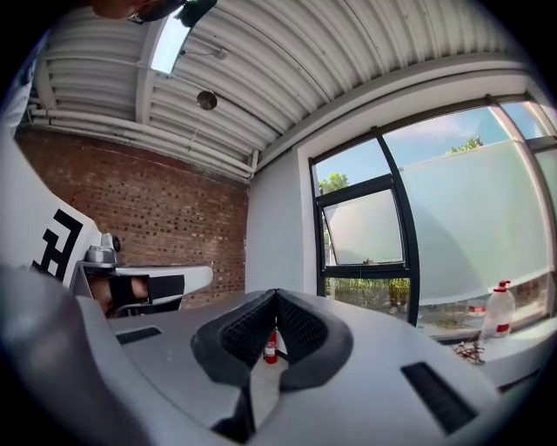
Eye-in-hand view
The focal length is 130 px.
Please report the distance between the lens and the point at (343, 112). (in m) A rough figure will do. 1.14 m
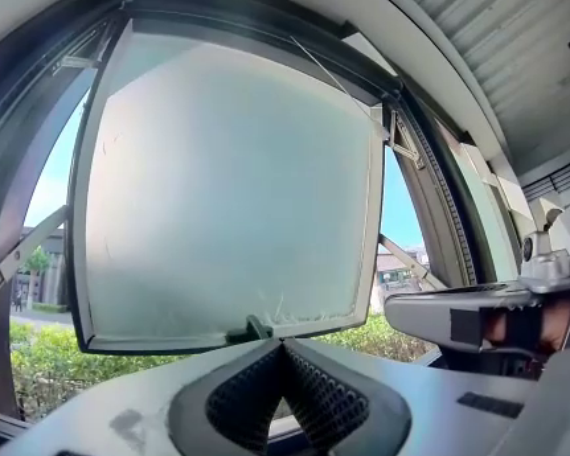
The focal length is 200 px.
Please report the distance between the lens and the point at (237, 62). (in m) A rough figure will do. 0.45 m
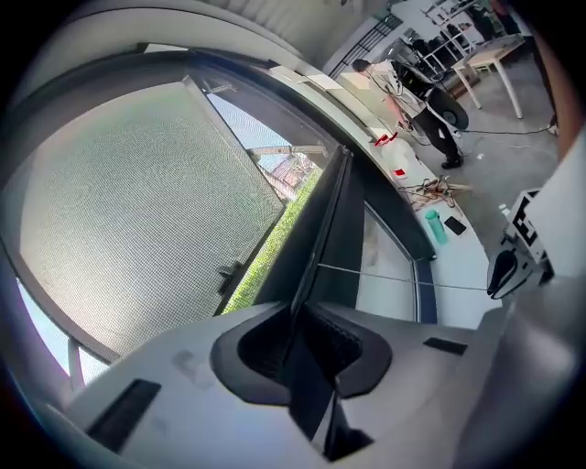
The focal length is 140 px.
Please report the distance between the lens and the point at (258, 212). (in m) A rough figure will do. 0.57 m
